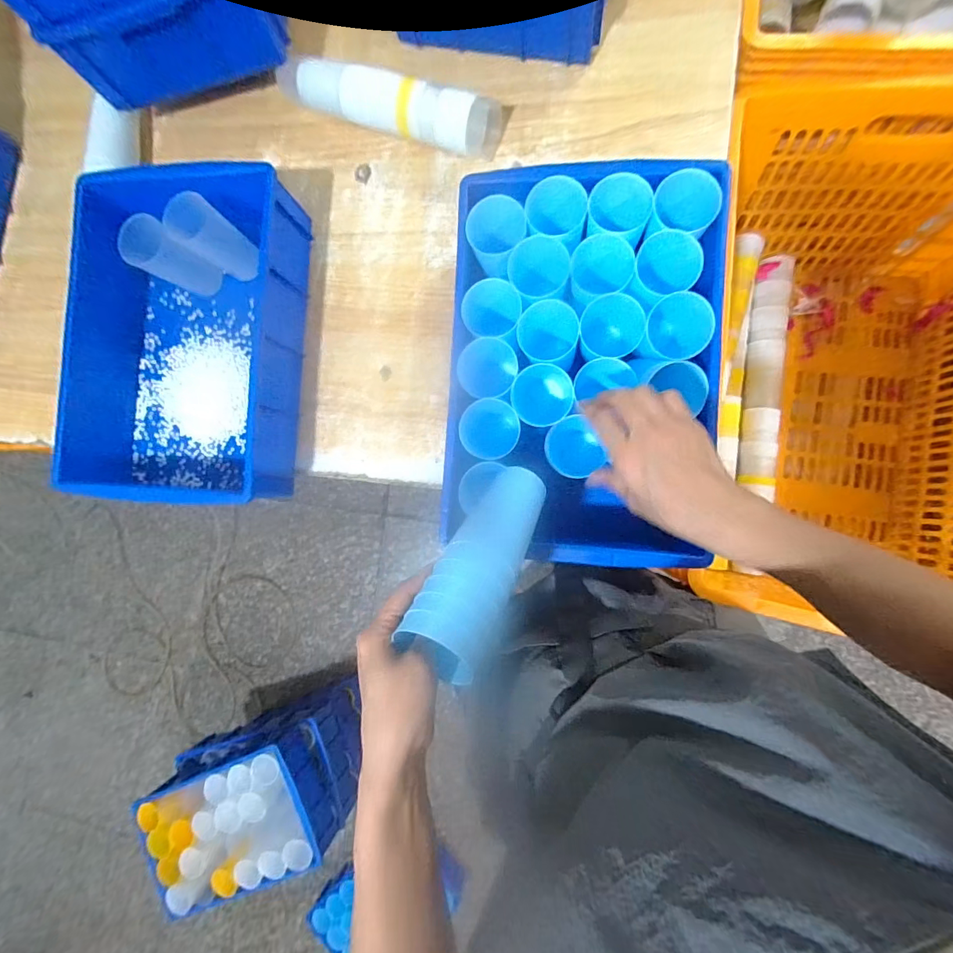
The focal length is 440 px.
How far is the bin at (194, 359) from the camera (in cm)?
58.0
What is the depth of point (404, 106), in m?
0.540
